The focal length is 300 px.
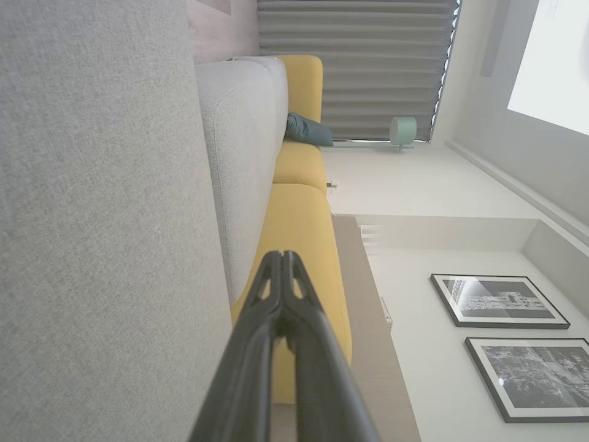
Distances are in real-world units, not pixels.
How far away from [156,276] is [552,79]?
10.433 ft

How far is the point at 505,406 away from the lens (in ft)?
3.879

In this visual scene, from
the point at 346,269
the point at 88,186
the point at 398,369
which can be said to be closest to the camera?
the point at 88,186

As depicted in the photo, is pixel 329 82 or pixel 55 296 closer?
pixel 55 296

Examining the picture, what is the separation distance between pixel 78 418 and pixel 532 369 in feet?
5.842

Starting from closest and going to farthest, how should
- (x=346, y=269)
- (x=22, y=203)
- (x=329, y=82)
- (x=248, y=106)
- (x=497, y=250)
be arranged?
(x=22, y=203), (x=248, y=106), (x=346, y=269), (x=497, y=250), (x=329, y=82)

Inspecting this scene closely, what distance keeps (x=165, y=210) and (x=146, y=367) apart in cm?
13.0

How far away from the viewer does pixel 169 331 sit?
26.3 cm

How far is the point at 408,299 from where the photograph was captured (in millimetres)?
1781

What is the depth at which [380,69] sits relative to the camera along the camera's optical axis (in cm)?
340.2

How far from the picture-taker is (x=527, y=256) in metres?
2.146

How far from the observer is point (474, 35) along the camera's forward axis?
317.8cm

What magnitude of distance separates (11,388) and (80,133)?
131 millimetres

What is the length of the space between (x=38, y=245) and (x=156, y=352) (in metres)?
0.146

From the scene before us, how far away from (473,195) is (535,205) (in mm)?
418

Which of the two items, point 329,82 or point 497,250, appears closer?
point 497,250

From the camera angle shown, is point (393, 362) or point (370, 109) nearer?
point (393, 362)

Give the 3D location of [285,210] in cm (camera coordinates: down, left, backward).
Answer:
(-5.1, 4.5, -145.2)

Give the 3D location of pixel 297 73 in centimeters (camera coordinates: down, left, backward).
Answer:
(-127.3, -2.5, -263.2)

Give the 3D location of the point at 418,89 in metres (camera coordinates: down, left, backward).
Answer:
(-1.488, -1.398, -3.490)

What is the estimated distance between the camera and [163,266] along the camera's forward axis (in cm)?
25.4

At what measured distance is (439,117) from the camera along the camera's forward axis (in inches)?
141.24

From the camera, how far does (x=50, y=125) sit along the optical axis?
0.462ft
